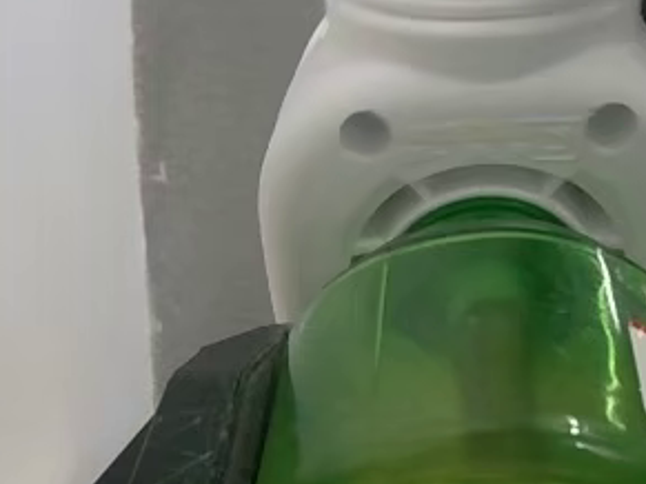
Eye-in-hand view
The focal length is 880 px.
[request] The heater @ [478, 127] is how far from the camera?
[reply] 97 mm
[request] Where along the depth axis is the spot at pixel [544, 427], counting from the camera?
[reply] 63 mm
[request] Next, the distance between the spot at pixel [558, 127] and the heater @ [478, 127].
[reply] 9 mm
